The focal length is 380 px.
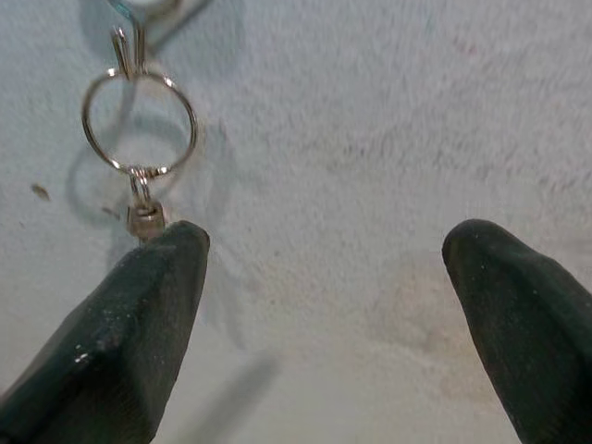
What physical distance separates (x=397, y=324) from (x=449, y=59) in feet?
0.340

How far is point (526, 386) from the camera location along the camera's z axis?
0.225ft

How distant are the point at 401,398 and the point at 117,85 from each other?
0.180m

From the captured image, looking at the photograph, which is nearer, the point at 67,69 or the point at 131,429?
the point at 131,429

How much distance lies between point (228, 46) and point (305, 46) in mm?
24

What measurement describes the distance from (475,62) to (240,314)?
0.135m

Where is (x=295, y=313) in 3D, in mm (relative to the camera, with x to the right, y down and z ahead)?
(0, 44, 166)

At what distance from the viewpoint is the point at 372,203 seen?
5.30 inches

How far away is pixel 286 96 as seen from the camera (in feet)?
0.400

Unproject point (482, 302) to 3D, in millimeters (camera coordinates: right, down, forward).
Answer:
(42, 20, 83)

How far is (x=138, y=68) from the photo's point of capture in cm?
12.5

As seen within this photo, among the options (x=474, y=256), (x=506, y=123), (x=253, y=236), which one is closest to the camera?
(x=474, y=256)

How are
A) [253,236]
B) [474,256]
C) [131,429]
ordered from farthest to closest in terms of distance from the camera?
[253,236] > [474,256] > [131,429]

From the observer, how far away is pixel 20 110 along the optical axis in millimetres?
140

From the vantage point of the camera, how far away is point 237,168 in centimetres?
13.7

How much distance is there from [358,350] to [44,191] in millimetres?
152

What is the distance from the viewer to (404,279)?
147 millimetres

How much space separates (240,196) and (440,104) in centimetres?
7.6

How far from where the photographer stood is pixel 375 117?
0.394 feet

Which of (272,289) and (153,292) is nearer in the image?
(153,292)

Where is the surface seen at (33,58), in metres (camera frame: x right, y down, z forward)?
(-0.090, -0.053, 0.129)

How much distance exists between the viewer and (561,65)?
10.4cm

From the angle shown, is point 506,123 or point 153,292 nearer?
point 153,292
